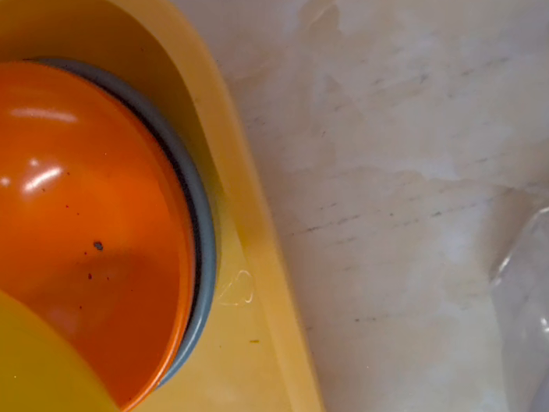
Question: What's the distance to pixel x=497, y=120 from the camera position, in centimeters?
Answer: 18.5 centimeters.

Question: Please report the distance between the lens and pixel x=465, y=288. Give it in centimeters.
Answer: 19.5 centimeters.

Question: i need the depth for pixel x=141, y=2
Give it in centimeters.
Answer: 12.3 centimeters.

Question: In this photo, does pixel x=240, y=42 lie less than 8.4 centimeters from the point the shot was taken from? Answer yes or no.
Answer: No.

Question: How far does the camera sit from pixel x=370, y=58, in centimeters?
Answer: 18.8 centimeters.

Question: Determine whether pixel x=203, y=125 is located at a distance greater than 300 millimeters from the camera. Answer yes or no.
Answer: No.

